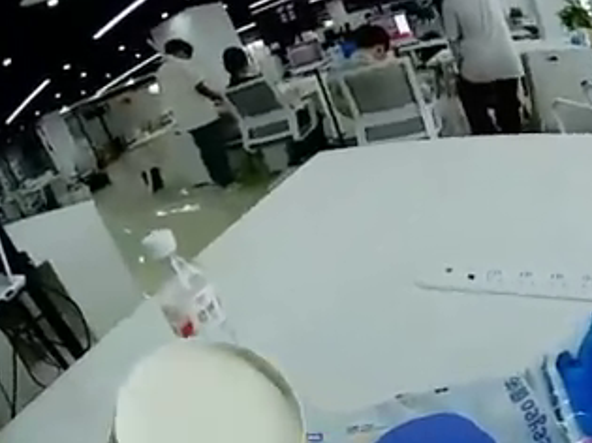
(1) Estimate the real-world distance between the white table at 489,203 and the point at 435,190. Use millimetres. Just the number.
Solution: 121
(2) Can you tell me whether the white table at 489,203 or the white power strip at 536,284 is closer to the camera?
Solution: white power strip
(3) Give the depth of the point at 386,79 relative to the camera. Use millimetres. Just the number.
Solution: 2078
(4) Depth order question: does the point at 435,190 come after the point at 495,239 going away from the camera? (Y/N)
Solution: Y
(5) For the point at 108,162 and the point at 403,340, how much farther from the camera is the first? Use millimetres. Just the number.
Solution: 4534
(6) I want to know how far the point at 506,338 is from the camera. Use millimetres. Just the number.
Solution: 343
(7) How far apart are the white power strip at 536,284 and the point at 506,338 in real space, point to point? Use millimetres. Just the number.
Solution: 97
(8) How far is the point at 386,79 from the point at 495,239? Use millimetres. Just the number.
Solution: 1784
